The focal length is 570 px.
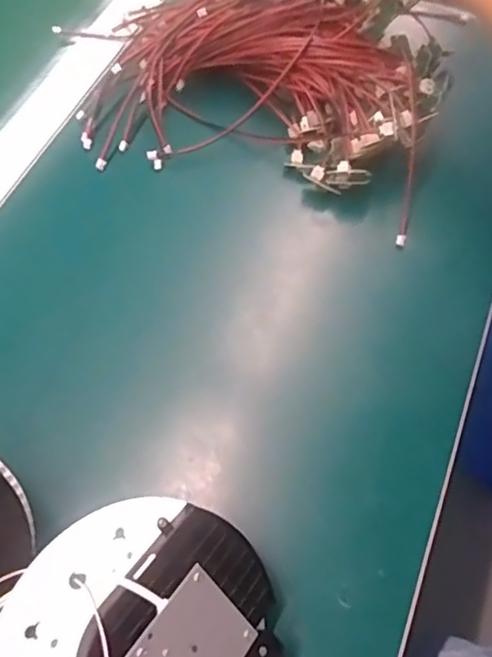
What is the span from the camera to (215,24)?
0.442 metres

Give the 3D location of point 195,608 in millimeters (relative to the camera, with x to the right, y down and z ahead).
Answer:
(-20, 115, 238)

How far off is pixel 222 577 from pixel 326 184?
0.879ft

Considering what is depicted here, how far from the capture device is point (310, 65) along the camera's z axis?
41.8 cm

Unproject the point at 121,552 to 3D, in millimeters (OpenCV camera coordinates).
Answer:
(-54, 98, 255)

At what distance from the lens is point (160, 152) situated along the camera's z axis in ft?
1.417

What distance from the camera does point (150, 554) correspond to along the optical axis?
25.7 cm

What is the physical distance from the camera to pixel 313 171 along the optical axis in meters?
0.411

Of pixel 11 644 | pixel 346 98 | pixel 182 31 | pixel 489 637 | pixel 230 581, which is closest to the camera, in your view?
pixel 11 644

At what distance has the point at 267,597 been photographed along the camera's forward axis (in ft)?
0.914

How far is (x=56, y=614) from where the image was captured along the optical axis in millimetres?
235

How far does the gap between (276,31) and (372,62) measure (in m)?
0.077

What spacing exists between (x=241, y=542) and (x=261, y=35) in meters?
0.362

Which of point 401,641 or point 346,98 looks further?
point 346,98

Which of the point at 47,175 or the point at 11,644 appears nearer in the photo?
the point at 11,644

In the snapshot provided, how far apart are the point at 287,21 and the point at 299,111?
0.071 m

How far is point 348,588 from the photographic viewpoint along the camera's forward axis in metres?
0.300

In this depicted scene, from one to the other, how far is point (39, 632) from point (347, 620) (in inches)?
5.92

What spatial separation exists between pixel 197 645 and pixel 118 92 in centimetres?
38.7

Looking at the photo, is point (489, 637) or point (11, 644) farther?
point (489, 637)

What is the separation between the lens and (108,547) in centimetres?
25.3

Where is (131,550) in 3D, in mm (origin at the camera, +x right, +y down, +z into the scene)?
(-50, 98, 258)

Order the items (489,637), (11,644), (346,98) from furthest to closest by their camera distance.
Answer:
(489,637) → (346,98) → (11,644)
